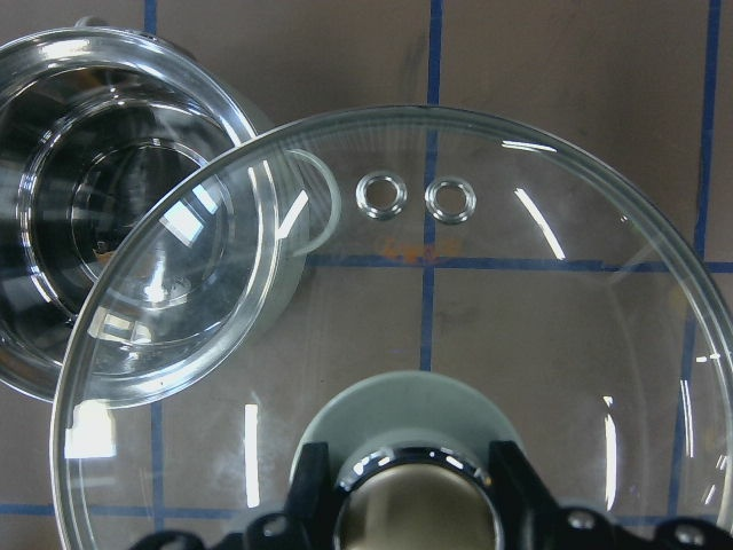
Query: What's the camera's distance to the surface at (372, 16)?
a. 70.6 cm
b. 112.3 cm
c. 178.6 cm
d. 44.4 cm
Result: d
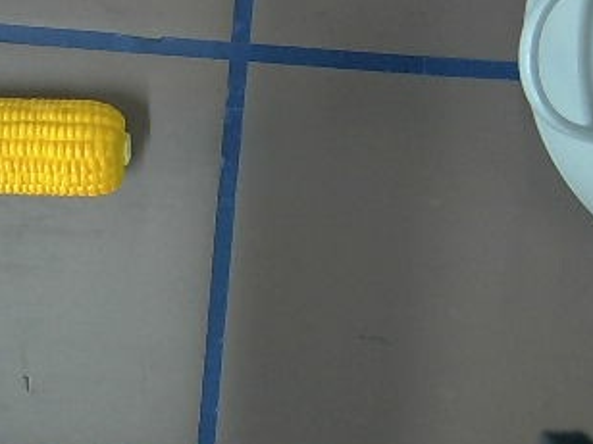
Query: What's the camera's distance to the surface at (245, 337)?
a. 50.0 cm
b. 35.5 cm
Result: a
